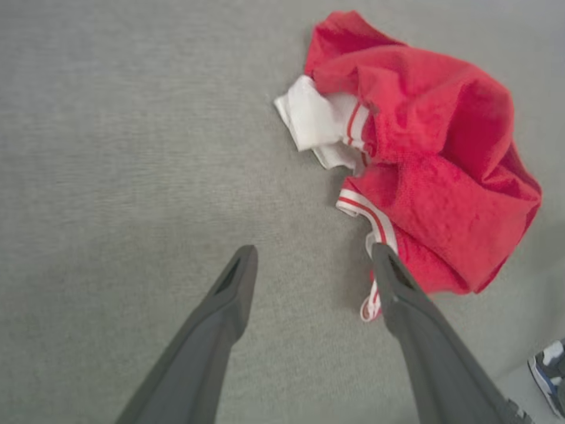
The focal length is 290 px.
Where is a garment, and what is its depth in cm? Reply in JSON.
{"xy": [397, 111], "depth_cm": 16.9}
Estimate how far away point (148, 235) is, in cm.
18.6
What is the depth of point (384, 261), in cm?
9.4
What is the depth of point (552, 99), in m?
0.43
